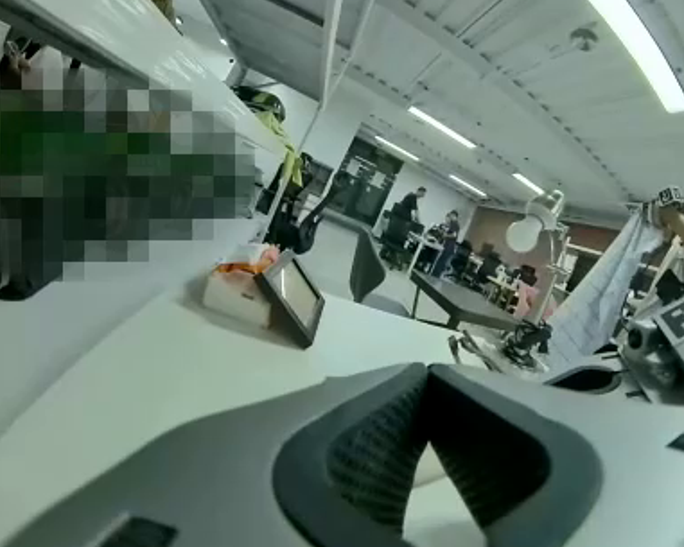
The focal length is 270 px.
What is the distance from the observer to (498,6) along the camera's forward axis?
1.255 metres

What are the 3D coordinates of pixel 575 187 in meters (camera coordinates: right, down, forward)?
(4.057, -1.436, 3.424)

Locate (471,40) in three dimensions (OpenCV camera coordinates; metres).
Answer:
(1.127, -2.286, 1.822)

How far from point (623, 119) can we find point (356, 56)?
12.062 feet

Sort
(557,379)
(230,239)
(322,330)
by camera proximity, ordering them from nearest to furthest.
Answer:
1. (557,379)
2. (322,330)
3. (230,239)

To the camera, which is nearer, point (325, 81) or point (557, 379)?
point (557, 379)

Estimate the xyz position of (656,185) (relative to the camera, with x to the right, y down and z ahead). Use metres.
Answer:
(4.148, -1.038, 1.922)

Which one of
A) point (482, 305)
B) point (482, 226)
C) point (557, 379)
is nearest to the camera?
point (557, 379)

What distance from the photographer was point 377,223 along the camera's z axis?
15.004 feet

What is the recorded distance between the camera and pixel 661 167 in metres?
1.591

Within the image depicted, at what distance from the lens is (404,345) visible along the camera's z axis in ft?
1.598

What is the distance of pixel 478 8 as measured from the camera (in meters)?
1.390

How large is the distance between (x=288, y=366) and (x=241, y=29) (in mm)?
1386

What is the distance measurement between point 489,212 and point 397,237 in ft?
5.956

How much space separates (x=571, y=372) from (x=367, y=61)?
4478mm

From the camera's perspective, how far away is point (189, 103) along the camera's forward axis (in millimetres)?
288

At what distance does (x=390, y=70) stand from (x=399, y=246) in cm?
283.7

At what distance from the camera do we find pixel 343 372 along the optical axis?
1.152 feet

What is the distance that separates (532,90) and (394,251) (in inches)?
127.85

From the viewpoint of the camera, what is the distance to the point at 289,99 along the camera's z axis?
4.223 m

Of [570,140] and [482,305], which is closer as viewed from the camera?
[482,305]

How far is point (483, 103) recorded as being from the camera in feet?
9.077

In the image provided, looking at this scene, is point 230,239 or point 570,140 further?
point 570,140
